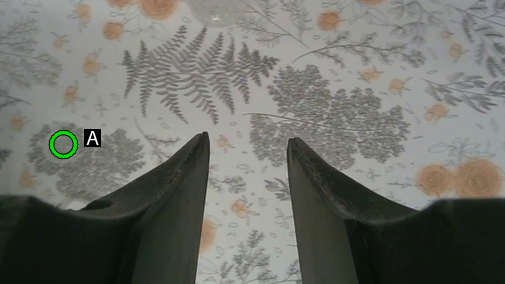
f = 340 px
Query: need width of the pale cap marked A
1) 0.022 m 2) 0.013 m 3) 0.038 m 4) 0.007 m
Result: 3
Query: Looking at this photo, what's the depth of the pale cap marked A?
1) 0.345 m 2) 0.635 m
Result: 1
